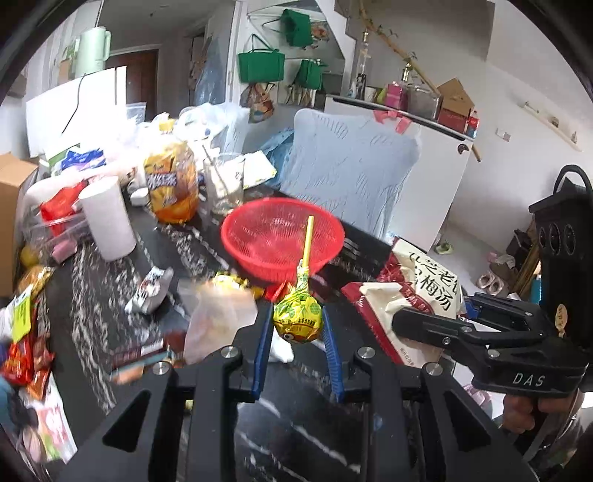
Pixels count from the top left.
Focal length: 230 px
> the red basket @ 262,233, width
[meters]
0.168
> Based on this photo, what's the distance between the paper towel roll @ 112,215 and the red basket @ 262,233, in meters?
0.267
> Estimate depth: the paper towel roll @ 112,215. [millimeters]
271
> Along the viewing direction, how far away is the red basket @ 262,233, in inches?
15.7
